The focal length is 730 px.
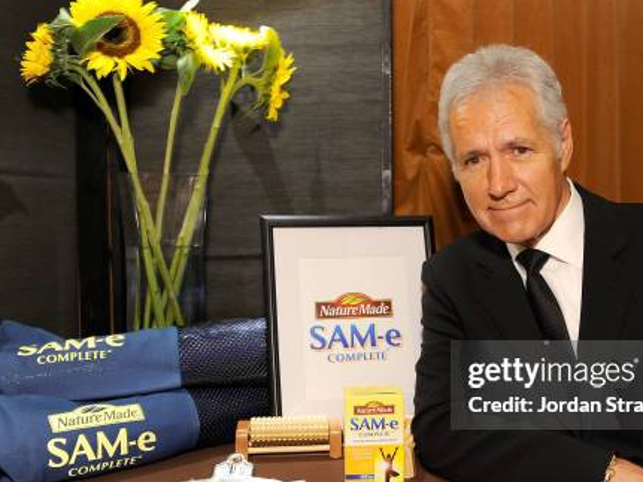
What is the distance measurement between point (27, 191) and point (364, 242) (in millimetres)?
780

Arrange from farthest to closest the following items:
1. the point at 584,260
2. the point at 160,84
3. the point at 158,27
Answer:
the point at 160,84 > the point at 158,27 > the point at 584,260

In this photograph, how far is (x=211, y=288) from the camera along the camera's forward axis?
1.93 meters

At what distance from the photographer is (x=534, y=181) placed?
3.93ft

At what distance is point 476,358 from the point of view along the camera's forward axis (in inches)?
49.5

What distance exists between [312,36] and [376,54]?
0.17 meters

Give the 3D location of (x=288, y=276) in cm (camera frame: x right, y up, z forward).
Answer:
(-7, -8, 156)

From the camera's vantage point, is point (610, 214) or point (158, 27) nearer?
point (610, 214)

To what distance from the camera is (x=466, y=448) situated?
3.78ft

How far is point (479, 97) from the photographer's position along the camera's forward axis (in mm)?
1198

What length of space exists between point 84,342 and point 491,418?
0.73m

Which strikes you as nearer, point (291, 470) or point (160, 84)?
point (291, 470)

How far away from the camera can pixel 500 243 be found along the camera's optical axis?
134 centimetres

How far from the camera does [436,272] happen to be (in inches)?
52.9

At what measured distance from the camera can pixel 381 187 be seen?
1.93 meters

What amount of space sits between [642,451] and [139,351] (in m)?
0.88

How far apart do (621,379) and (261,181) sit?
107 cm

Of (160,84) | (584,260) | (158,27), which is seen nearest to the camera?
(584,260)

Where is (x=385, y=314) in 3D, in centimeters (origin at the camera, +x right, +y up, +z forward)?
(14, -16, 158)

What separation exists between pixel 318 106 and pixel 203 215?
485 mm

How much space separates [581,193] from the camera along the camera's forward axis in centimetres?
131

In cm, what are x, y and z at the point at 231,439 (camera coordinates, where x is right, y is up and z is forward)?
(-17, -38, 139)

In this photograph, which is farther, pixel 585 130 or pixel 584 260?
pixel 585 130
